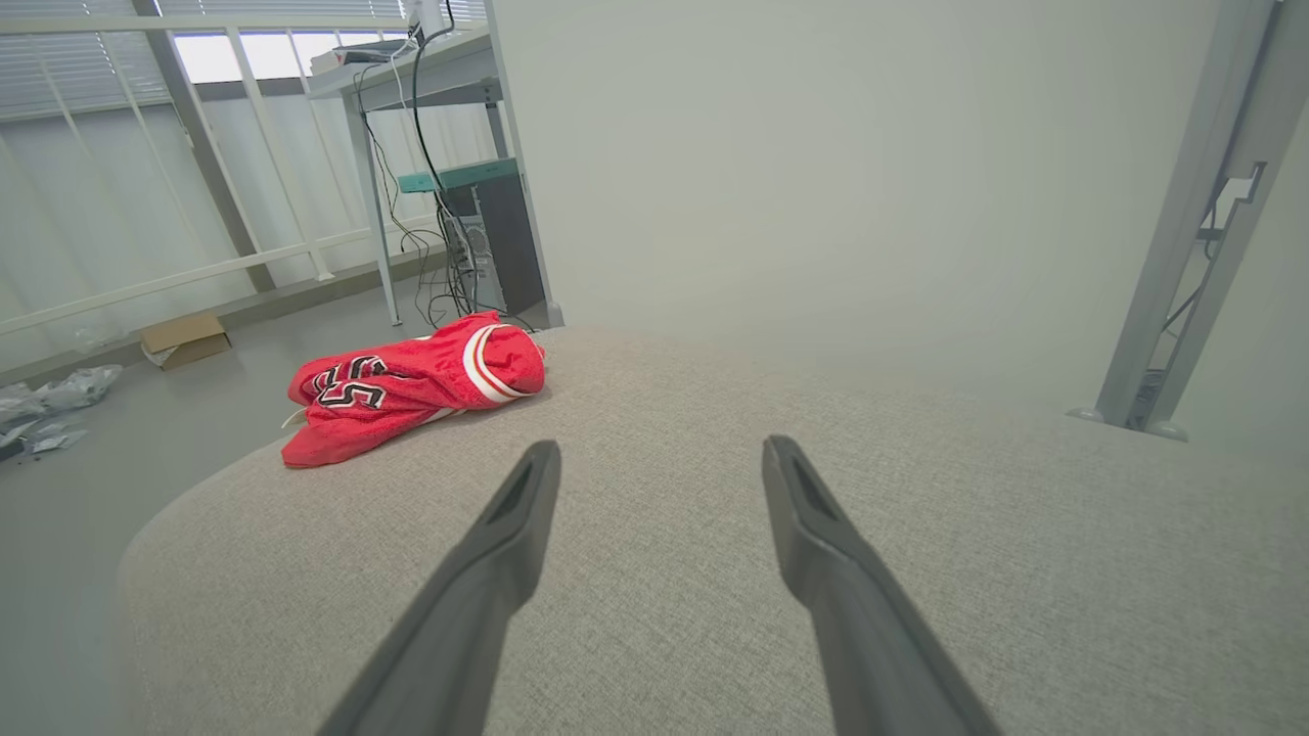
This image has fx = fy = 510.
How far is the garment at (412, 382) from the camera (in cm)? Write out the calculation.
Physical size: about 18.7 cm
Edge pixels: (305, 418), (533, 342)
Size in pixels = sqrt((533 - 305)^2 + (418 - 342)^2) = 240 px
Depth = focal length * physical size / size in pixels = 510 * 18.7 / 240 = 39.7 cm
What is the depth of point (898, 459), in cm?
29.4
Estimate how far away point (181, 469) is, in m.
1.418
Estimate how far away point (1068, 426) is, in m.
0.318
